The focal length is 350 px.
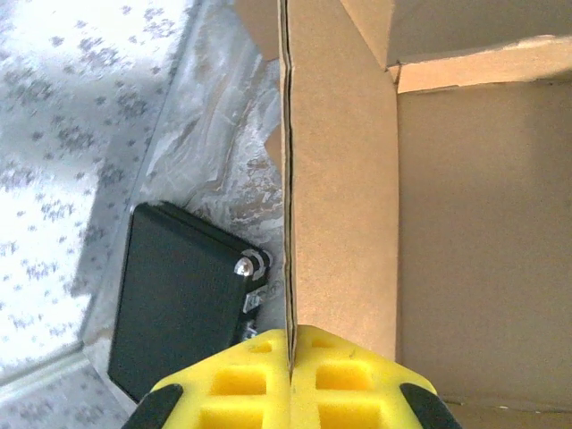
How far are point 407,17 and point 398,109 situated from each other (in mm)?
95

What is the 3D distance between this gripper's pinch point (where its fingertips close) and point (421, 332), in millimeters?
236

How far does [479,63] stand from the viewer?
24.5 cm

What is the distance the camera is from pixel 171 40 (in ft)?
1.56

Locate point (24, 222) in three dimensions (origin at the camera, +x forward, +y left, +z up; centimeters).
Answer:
(47.4, 36.0, -1.0)

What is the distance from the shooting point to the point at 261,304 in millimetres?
455

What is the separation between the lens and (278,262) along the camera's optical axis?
0.44 m

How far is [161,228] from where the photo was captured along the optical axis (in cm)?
43.8

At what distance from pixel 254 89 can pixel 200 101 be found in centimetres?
8.9

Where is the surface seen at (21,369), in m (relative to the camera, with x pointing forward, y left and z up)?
(0.641, 0.492, -0.287)

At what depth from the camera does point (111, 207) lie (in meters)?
0.58

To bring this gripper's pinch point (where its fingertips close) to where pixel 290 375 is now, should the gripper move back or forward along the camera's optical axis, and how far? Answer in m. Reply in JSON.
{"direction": "back", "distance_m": 0.026}

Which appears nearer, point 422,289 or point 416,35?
point 422,289

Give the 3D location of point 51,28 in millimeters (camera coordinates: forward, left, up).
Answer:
(365, 249, 197)

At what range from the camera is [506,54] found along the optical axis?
0.23 metres

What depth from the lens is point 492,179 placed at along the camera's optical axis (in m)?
0.28

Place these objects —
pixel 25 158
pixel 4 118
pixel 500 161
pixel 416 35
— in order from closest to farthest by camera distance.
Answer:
pixel 500 161 < pixel 416 35 < pixel 4 118 < pixel 25 158

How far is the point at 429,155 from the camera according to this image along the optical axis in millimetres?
288

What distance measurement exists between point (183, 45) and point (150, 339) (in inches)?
16.11

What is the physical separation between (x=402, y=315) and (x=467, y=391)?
7.9cm

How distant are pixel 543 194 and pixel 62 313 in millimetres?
744

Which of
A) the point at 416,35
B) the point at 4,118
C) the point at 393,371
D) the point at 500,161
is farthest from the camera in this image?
the point at 4,118

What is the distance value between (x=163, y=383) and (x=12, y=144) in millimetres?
466

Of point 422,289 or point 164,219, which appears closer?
point 422,289

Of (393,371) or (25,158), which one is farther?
(25,158)

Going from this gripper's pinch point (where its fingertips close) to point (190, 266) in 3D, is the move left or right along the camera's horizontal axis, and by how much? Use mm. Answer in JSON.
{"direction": "left", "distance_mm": 117}

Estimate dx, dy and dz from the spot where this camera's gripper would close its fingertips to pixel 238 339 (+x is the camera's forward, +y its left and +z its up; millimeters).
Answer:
(333, 61, -117)
